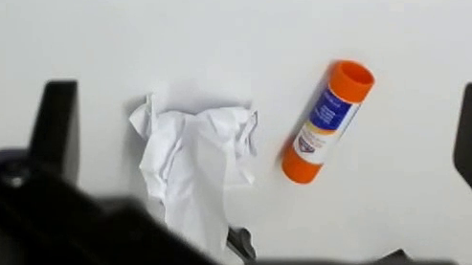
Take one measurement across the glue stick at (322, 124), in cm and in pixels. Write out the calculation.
Physical span ≈ 10.0 cm
Edge pixels: (290, 177), (360, 64)
Span in pixels = √((360 − 290)² + (177 − 64)²) = 133 px
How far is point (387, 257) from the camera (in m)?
0.647
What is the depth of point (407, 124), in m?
0.542
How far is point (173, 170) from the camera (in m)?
0.462
